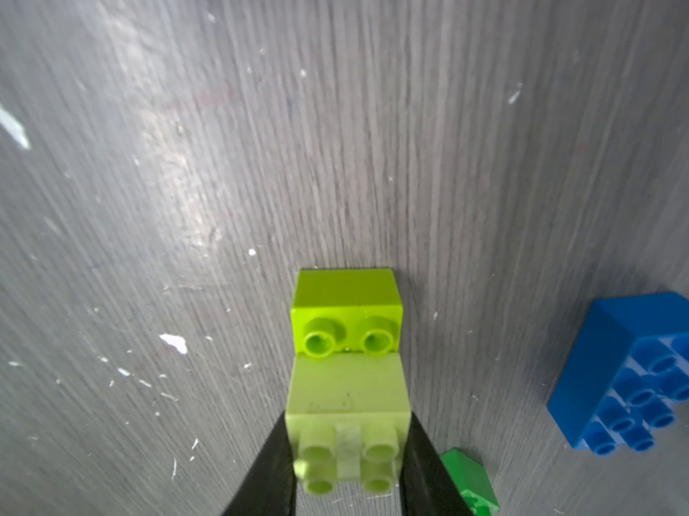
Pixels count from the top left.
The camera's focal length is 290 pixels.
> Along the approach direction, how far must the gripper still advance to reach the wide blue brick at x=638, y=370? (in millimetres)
Ignoring sideways offset, the wide blue brick at x=638, y=370 is ahead of the fingertips along the approach axis by 12 millimetres.
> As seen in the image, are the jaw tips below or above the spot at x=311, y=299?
The jaw tips appear below the spot at x=311, y=299 in the image.
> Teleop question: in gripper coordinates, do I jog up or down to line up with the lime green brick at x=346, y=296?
To aim directly at the lime green brick at x=346, y=296, the end effector must shift, in its own frame, up.
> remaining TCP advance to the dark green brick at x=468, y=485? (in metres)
Moving straight along its axis, the tool tip reaches the level of the dark green brick at x=468, y=485 after 0.018 metres.
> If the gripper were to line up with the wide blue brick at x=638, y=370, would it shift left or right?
The side of the gripper that the wide blue brick at x=638, y=370 is on is the right.
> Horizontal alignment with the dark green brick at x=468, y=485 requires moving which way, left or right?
Compared with the jaws, the dark green brick at x=468, y=485 is off to the right.
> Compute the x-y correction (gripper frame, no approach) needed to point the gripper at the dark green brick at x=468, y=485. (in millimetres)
The sideways and vertical offset from the gripper's axis to the dark green brick at x=468, y=485 is 53 millimetres to the right and 67 millimetres down.
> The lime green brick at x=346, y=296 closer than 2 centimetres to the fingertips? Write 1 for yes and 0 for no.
0
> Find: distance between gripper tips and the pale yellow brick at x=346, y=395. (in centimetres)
The distance separating the pale yellow brick at x=346, y=395 from the fingertips is 2.8 centimetres.
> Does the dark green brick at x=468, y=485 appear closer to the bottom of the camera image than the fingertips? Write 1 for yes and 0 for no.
1.
